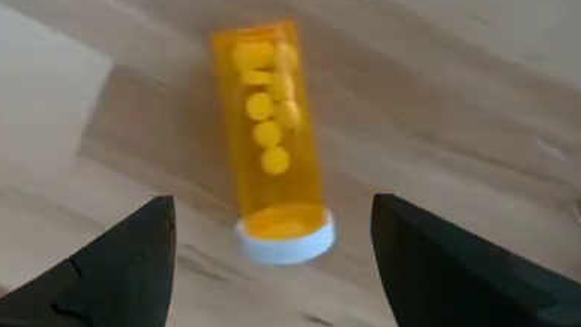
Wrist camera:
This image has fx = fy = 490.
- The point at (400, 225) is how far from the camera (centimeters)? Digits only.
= 9.4
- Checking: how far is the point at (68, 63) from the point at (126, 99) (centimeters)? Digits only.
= 2.0
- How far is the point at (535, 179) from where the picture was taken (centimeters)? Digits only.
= 16.2
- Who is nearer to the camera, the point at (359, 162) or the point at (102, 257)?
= point at (102, 257)
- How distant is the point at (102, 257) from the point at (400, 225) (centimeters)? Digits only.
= 5.3
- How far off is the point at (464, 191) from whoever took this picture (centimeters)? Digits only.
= 16.1
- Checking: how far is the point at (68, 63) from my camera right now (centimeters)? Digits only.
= 13.7
